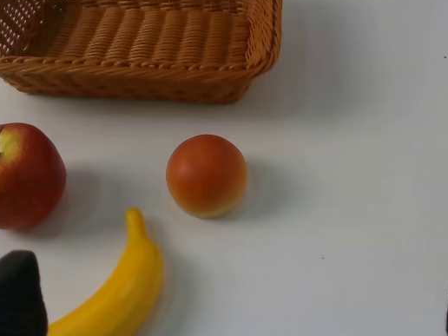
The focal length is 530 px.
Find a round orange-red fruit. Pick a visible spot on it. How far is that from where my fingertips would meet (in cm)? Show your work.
Where the fingertips would meet: at (241, 260), depth: about 12.0 cm
Round orange-red fruit: at (207, 174), depth: about 40.2 cm
Ahead = object depth - fingertip depth = 40.2 - 12.0 = 28.2 cm
Right of the fingertips: about -2.0 cm
Down from the fingertips: about 0.5 cm
Total distance = sqrt(ahead^2 + right^2 + down^2) = sqrt(28.2^2 + (-2.0)^2 + 0.5^2) = 28.3 cm
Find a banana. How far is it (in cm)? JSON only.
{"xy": [120, 288], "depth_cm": 35.6}
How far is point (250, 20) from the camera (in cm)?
59.5
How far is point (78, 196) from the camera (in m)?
0.450
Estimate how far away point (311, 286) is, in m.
0.394
